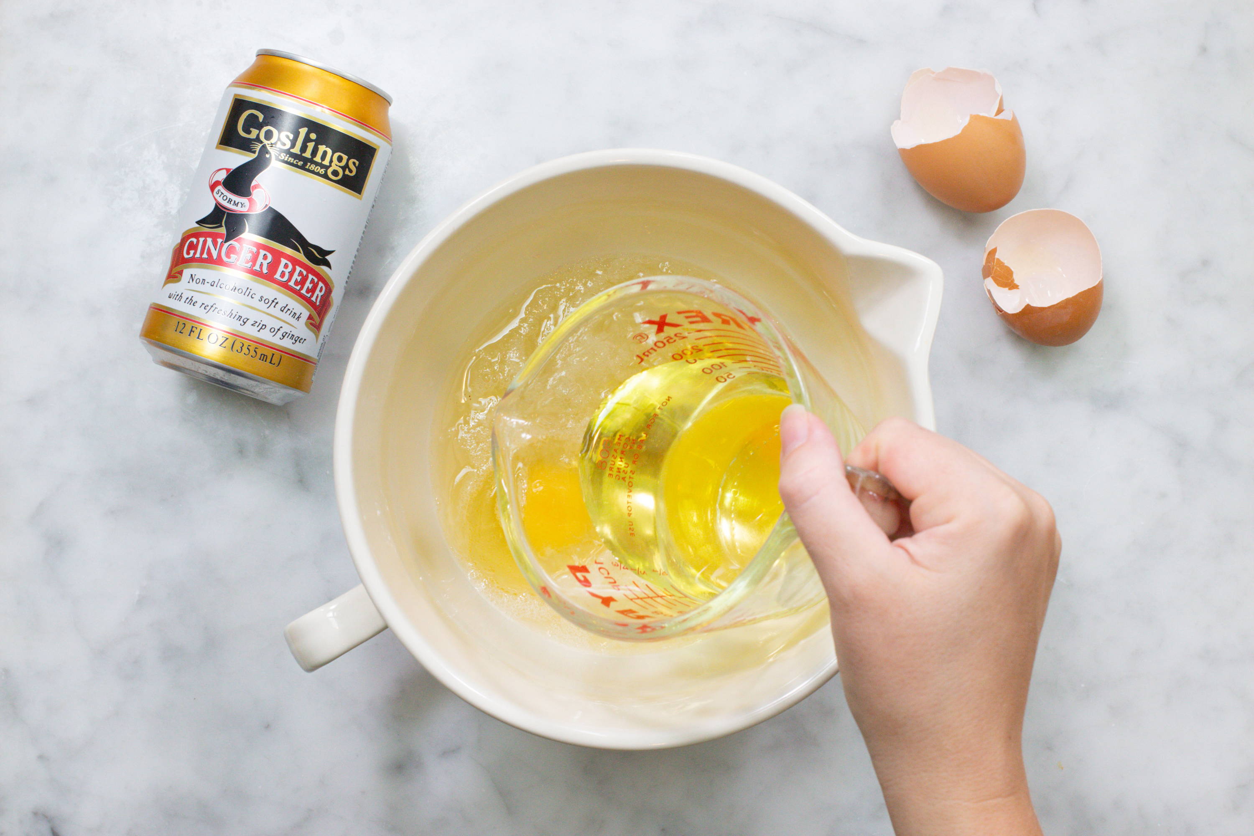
Operator: Planning a pinch grasp on the ginger beer can: how wide is it, in centimetres? Answer in a sentence.
Robot: The ginger beer can is roughly 5.9 centimeters across.
Operator: Measure the width of the white ceramic mixing bowl from the image. (Unit: centimetres) Answer in a sentence.
Robot: Edge to edge, the white ceramic mixing bowl spans 18.9 centimeters.
Operator: If you measured straight from the gold can lid seen at (326,69) to the brown eggshell half seen at (1045,276) with a ruler, what would you get, in centimetres? Answer in a sentence.
Robot: The gold can lid seen at (326,69) and the brown eggshell half seen at (1045,276) are 27.3 centimeters apart.
